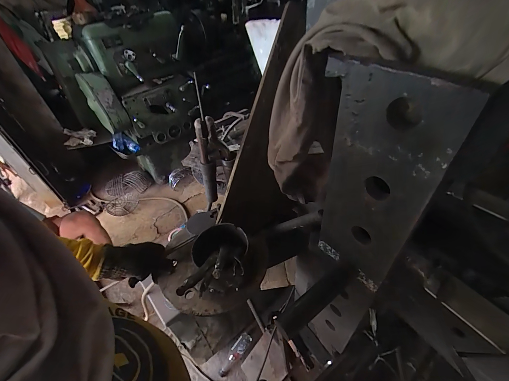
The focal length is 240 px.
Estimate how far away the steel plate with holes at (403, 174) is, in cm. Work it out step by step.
Edges: (483, 91), (368, 289)
True span ≈ 29.7 cm
Span in the image = √((483 - 368)² + (289 - 91)²) = 229 px
Depth = focal length · true span / span in the image = 240 · 29.7 / 229 = 31.1 cm
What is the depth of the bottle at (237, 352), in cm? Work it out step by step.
Edges: (249, 334), (220, 376)
True span ≈ 23.7 cm
Span in the image = √((249 - 220)² + (376 - 334)²) = 51 px
Depth = focal length · true span / span in the image = 240 · 23.7 / 51 = 111.5 cm
